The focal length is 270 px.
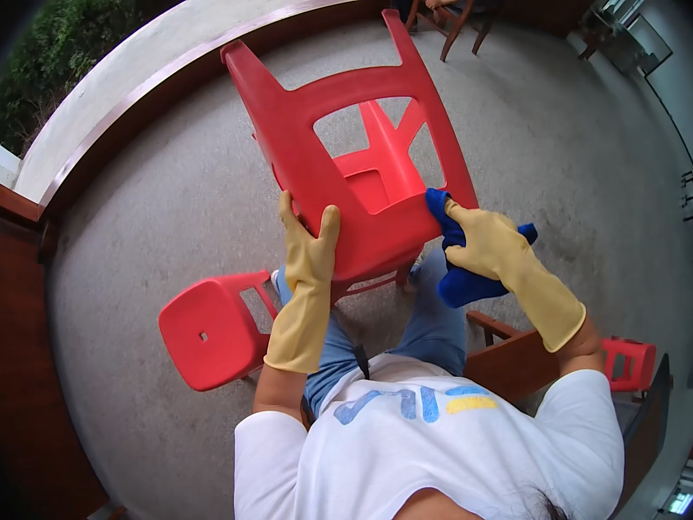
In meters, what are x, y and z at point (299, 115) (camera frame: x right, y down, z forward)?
(-0.070, -0.210, 0.343)

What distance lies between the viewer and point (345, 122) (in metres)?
1.296

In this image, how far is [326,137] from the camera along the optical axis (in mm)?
1270

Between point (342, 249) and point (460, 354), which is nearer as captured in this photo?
point (342, 249)

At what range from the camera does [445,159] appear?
1.234 ft

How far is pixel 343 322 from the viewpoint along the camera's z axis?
1.138 metres

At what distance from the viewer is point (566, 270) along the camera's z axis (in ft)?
4.184

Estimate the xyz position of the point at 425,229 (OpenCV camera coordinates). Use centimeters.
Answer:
(11.6, -4.5, 37.6)

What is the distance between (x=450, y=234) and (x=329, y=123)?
1198mm

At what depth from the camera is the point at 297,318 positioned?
0.362 m

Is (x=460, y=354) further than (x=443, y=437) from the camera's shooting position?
Yes

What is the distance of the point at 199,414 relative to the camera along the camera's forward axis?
104.2cm

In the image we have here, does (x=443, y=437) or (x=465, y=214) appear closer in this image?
(x=443, y=437)

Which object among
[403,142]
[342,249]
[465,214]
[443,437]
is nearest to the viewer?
[443,437]

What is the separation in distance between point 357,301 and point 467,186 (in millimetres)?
818

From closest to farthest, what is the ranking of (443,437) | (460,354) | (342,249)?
1. (443,437)
2. (342,249)
3. (460,354)

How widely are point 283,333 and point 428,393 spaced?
21.0 centimetres

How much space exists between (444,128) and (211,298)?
0.685 m

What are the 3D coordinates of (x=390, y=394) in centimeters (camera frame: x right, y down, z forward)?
(5.0, 15.8, 28.1)

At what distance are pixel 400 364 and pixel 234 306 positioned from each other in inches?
17.84

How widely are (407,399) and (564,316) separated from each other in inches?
8.90

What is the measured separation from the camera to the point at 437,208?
1.165 feet

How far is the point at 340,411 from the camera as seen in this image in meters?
0.279
